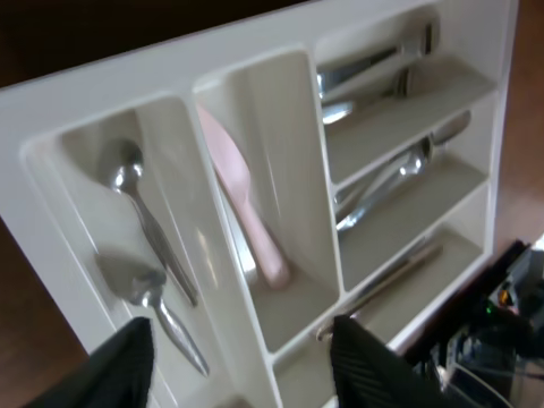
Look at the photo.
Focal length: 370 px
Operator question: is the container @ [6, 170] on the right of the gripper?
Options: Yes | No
No
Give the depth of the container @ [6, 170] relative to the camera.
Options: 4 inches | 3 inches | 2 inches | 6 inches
6 inches
